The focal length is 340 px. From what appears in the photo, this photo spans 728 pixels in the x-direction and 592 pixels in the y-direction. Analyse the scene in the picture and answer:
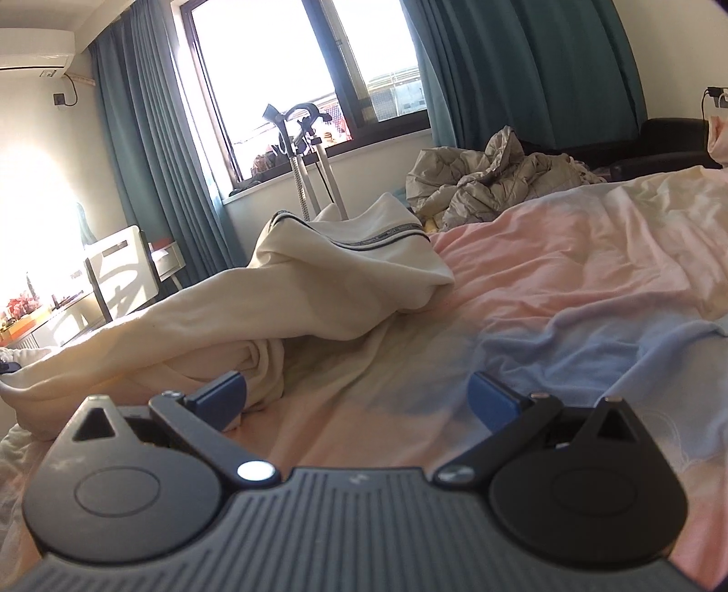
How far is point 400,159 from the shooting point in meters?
1.53

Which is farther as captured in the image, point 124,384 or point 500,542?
point 124,384

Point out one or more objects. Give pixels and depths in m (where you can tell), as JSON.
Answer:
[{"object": "pink sheet", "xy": [569, 256], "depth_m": 0.382}, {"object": "garment steamer stand", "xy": [327, 171], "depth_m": 1.259}, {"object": "dark-striped hem", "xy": [383, 237]}]

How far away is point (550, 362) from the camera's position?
9.68 inches

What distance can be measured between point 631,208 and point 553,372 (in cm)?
37.5

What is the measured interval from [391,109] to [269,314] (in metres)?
1.63

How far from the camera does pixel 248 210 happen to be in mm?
1762

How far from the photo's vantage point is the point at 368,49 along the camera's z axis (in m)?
1.45

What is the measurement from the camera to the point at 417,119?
4.915 feet

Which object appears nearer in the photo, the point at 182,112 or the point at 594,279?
the point at 594,279

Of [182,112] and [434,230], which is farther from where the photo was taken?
[182,112]

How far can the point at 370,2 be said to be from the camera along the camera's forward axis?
4.324 feet

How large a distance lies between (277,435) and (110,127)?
7.527 feet

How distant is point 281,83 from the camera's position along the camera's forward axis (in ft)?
5.33

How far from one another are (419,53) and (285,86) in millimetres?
797

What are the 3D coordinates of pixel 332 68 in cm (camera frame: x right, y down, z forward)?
(-12.6, -116.5, 148.5)

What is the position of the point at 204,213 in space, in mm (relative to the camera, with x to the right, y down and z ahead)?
(-834, -440, 1697)

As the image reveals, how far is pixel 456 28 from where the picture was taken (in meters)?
1.14
